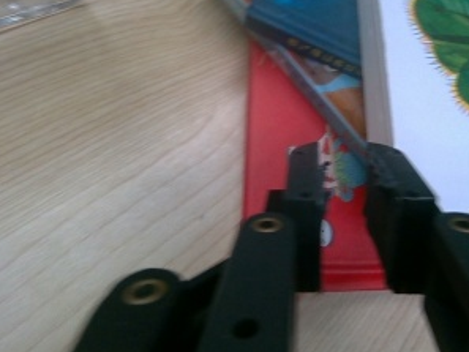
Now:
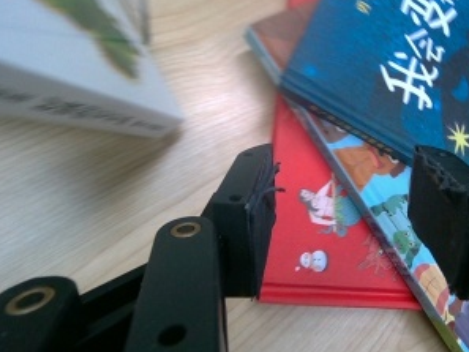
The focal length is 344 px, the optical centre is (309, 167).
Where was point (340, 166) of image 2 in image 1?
[336, 113]
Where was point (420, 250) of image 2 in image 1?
hidden
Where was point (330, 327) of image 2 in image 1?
[347, 319]
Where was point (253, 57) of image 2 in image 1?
[218, 3]
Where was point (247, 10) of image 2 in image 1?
out of view
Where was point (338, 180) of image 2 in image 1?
[335, 133]
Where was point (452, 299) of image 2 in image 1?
out of view
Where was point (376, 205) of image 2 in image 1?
hidden
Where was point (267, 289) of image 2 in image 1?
hidden
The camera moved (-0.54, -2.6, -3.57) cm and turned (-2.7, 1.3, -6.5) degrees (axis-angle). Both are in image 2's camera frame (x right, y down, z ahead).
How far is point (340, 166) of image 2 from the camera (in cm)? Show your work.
Same point in image 1: (336, 113)
Lens distortion: small
Corrected for the turn = (336, 113) rotated by (2.7, -1.3, 6.5) degrees = (335, 99)
Shift in y = 99 - 166 = -67 px
Pixels from centre = 99 - 167 = -68 px
Depth = (focal length * move down - pixels from centre * move ahead) / shift = (344 * (-2.6) - (-68) * (-3.57)) / (-67) = (-894.4 - 242.76) / (-67) = -1137.16 / (-67) = 17.0 cm
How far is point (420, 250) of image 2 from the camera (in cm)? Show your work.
Same point in image 1: hidden, so can't triangulate
Depth: about 17.2 cm
